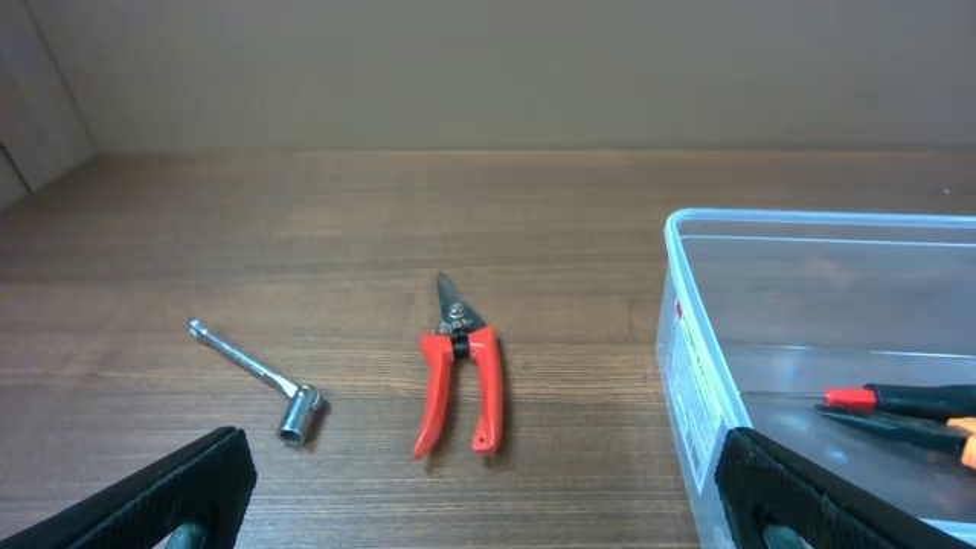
To close the gap between the printed label seen at [693, 382] and the red pliers seen at [462, 337] by moving only the red pliers seen at [462, 337], which way should the arm slide it in the image, left or right? -> right
Keeping the printed label seen at [693, 382] visible while masking the red pliers seen at [462, 337], from which side of the image should a card slide in: right or left? -> left
If this photo were mirrored side-to-side, on which side of centre would the container seen at [821, 299] be: left or right? -> left
